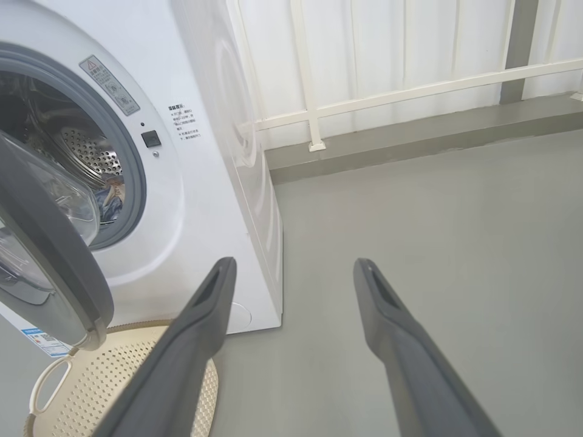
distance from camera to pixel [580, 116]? 47.4 inches
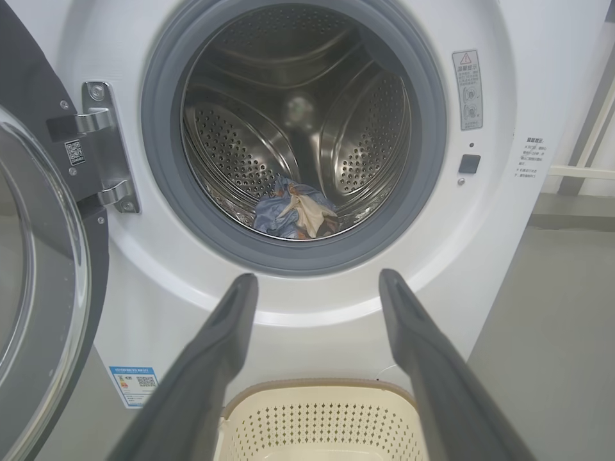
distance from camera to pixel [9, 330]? 9.8 inches
